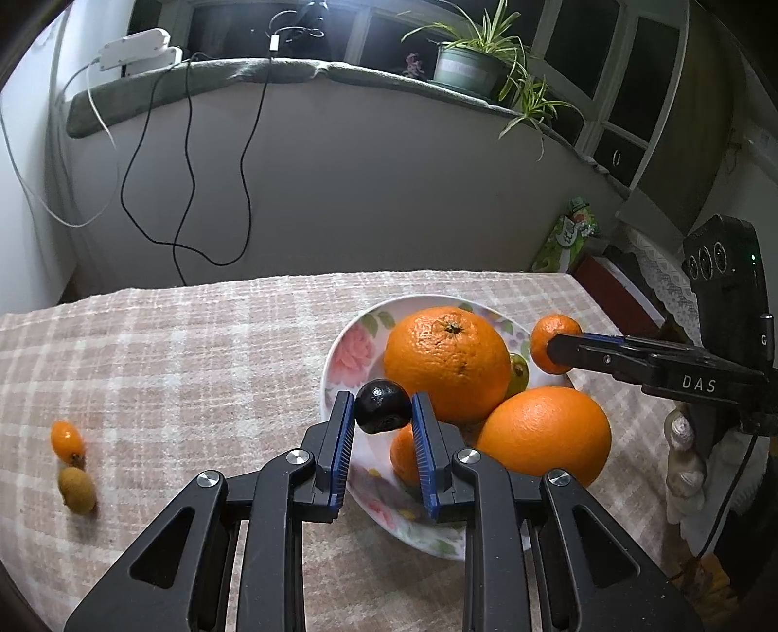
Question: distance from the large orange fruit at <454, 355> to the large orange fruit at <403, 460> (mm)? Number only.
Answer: 56

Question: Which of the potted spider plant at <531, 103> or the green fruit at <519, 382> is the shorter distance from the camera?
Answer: green fruit

